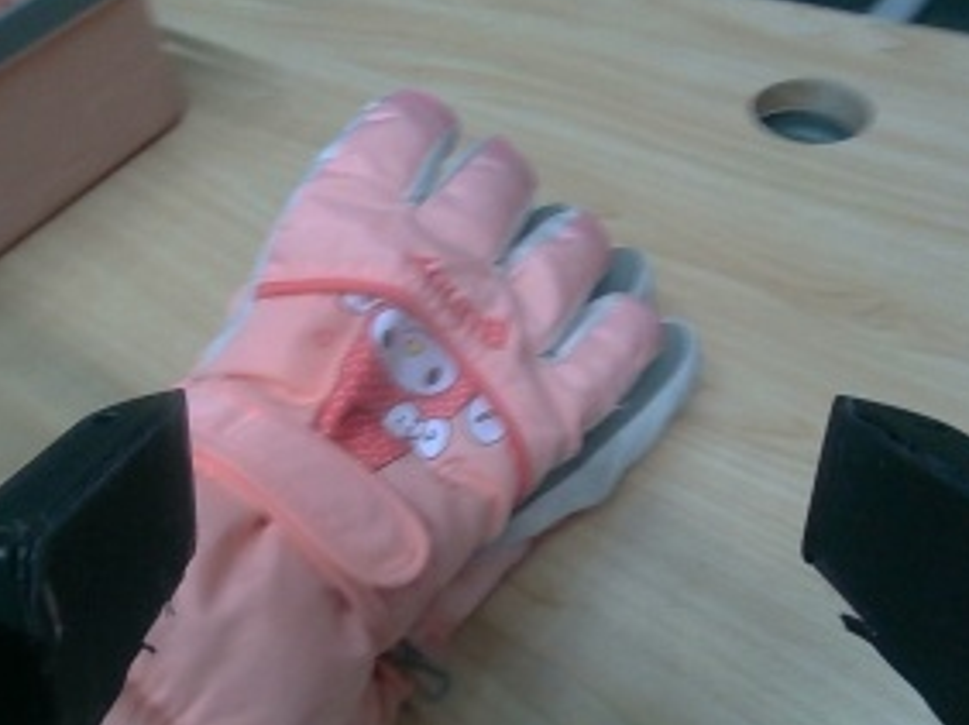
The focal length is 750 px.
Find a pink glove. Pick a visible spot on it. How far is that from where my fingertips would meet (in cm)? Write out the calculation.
Where the fingertips would meet: at (483, 441), depth ≈ 11.2 cm
Pink glove: at (444, 338), depth ≈ 18.5 cm
Ahead = object depth − fingertip depth = 18.5 − 11.2 = 7.3 cm
Right of the fingertips ≈ -0.4 cm
Down from the fingertips ≈ -2.1 cm
Distance = √(ahead² + right² + down²) = √(7.3² + (-0.4)² + (-2.1)²) = 7.6 cm
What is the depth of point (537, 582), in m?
0.22
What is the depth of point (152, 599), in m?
0.08
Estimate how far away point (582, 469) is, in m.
0.22
